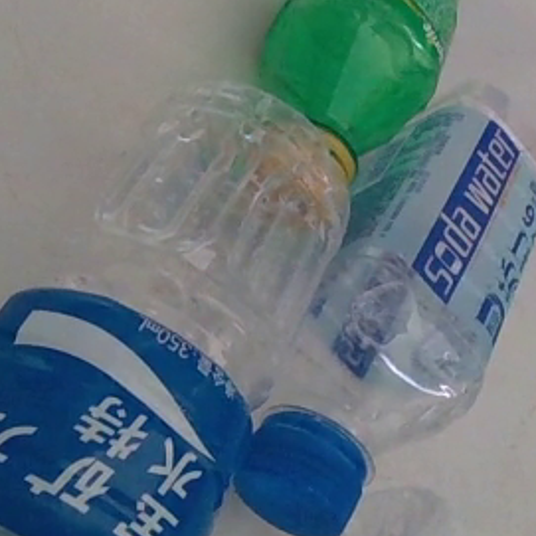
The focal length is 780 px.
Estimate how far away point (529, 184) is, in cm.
26.2
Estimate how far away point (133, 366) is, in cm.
14.4
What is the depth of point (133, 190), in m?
0.173
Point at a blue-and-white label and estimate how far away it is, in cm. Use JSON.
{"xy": [88, 430], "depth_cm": 13.5}
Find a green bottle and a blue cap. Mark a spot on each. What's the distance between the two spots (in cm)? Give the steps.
Green bottle: at (360, 34), depth ≈ 24.0 cm
Blue cap: at (303, 477), depth ≈ 18.8 cm
Difference across the image ≈ 12.0 cm
Depth difference = 24.0 - 18.8 = 5.2 cm
Total distance = √(difference across the image² + depth difference²) = √(12.0² + 5.2²) = 13.1 cm
